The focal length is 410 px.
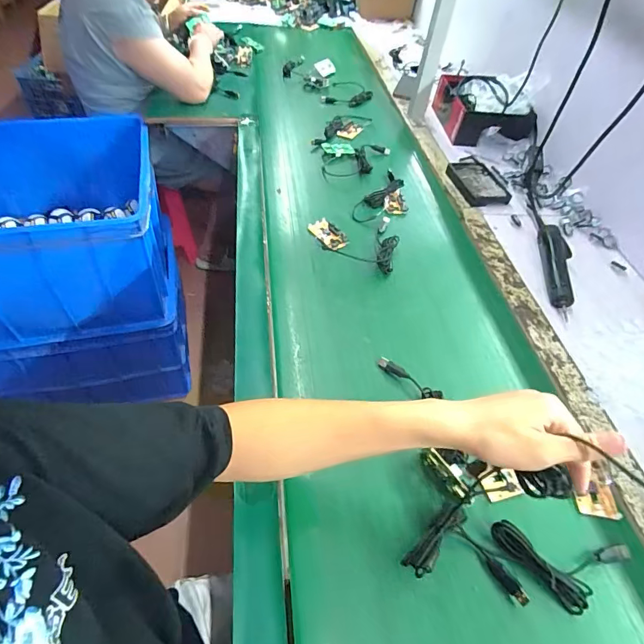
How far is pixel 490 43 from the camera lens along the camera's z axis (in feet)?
3.906

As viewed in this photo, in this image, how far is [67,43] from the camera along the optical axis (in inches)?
42.49

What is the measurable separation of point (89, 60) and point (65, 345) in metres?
0.817

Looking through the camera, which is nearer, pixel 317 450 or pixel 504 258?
pixel 317 450

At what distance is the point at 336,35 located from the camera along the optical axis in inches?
73.56

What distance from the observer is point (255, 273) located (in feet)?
2.288

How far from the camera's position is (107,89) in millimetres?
1167

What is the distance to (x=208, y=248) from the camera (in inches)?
69.60

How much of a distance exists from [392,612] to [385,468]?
146 millimetres

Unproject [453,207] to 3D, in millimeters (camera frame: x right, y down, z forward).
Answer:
(287, -256, 914)

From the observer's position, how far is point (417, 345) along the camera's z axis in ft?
2.199

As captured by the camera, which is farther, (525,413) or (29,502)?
(525,413)

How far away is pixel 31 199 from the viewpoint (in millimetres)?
1236

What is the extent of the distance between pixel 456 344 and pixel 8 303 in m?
0.969

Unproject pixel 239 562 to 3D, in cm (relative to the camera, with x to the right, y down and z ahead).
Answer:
(-9.0, 25.5, 44.2)

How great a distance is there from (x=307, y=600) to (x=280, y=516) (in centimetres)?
9.2

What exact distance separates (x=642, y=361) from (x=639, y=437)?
14.8 cm

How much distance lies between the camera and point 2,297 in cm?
88.3

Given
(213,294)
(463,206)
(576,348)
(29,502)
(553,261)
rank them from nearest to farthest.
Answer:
(29,502) < (576,348) < (553,261) < (463,206) < (213,294)

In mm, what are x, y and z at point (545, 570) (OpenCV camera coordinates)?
(231, 258, 454)

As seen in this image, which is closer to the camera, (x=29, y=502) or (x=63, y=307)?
(x=29, y=502)

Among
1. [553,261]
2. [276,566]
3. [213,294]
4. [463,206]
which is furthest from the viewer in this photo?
[213,294]

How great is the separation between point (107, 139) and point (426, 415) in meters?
1.238
